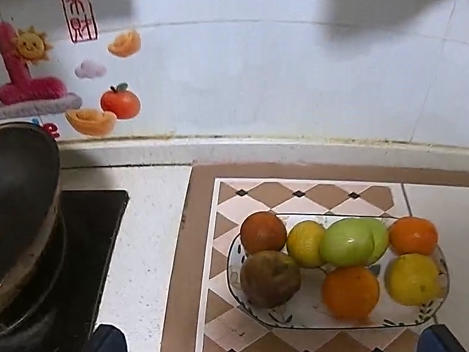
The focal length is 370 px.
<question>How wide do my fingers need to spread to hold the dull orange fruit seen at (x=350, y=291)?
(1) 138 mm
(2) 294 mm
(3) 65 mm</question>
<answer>(3)</answer>
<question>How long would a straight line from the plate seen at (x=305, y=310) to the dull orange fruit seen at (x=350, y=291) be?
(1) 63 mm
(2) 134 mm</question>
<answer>(1)</answer>
